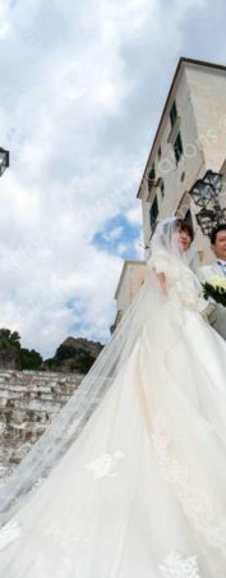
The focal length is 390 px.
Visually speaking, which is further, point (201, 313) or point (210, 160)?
point (210, 160)

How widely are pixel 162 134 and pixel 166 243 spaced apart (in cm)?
1837

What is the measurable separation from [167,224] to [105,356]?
1.31 metres

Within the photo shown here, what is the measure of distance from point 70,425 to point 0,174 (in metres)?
6.09

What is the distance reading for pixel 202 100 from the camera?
15.8m

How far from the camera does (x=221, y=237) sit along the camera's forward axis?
3703mm

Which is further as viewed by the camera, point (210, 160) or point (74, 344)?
point (74, 344)

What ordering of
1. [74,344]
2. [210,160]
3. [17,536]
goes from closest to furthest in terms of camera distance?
[17,536]
[210,160]
[74,344]

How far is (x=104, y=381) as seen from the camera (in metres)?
2.87

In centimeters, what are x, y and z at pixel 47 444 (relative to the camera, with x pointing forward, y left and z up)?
(245, 38, -90)

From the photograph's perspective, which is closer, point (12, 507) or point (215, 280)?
point (12, 507)

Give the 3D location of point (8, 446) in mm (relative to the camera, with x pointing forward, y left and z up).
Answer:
(3710, 924, -1379)

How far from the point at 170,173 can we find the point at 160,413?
17.6 m

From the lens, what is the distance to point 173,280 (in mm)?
2883

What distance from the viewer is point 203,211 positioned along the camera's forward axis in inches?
298

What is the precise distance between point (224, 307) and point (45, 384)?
12.5 ft

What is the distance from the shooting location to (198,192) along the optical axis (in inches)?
311

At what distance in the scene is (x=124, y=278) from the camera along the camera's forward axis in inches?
904

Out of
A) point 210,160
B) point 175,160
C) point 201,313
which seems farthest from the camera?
point 175,160

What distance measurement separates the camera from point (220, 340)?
2581 millimetres

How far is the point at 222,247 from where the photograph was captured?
3702 millimetres

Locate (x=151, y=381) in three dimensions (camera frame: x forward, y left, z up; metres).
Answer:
(2.36, -0.23, -0.54)

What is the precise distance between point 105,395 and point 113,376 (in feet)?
1.25
